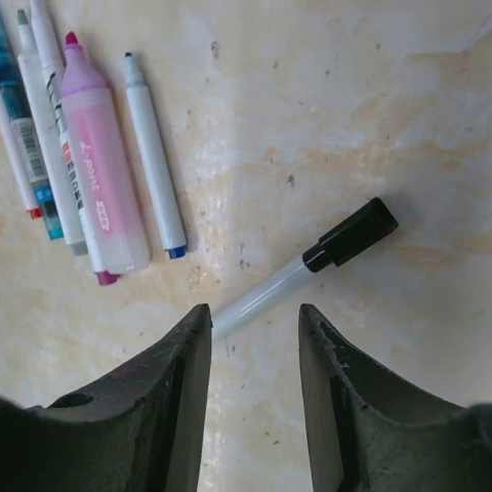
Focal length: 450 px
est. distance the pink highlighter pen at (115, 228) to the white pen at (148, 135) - 1.7 inches
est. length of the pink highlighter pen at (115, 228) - 4.1 inches
